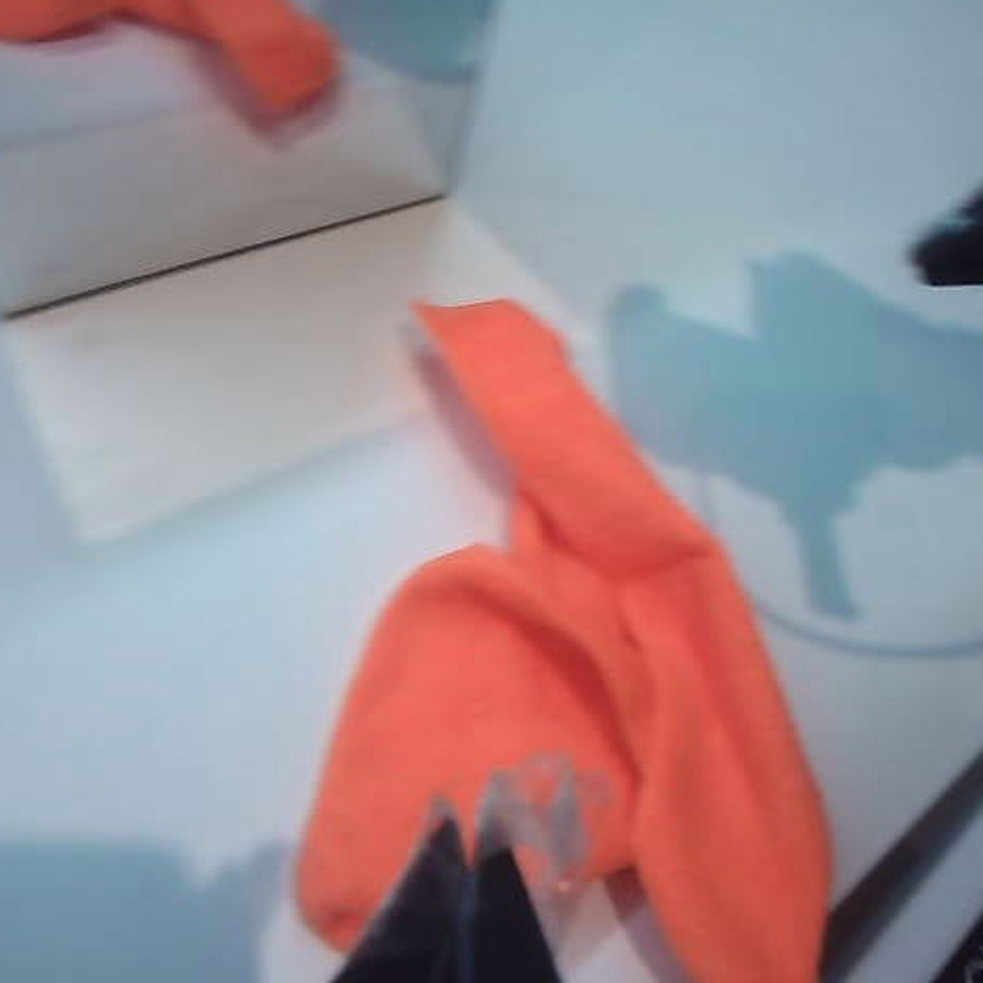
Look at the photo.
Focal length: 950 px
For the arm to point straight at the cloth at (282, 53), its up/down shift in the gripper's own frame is 4.9 centimeters up.
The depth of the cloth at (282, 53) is 32.4 centimeters.
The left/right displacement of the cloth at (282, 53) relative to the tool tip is 8.7 centimeters left.
